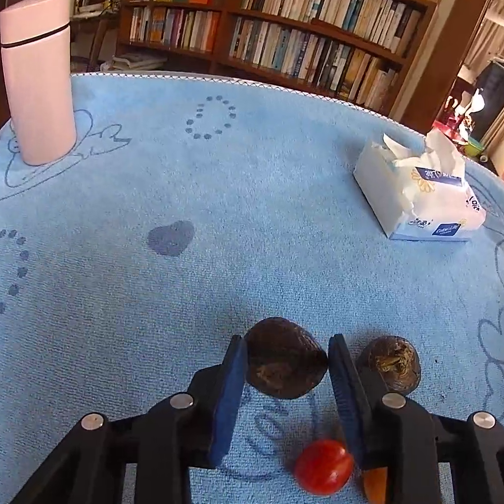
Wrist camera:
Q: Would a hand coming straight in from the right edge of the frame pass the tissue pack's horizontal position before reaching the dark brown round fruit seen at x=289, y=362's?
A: yes
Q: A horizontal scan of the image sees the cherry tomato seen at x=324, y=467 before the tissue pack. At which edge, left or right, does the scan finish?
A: right
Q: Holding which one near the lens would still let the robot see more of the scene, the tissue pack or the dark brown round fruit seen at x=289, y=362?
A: the dark brown round fruit
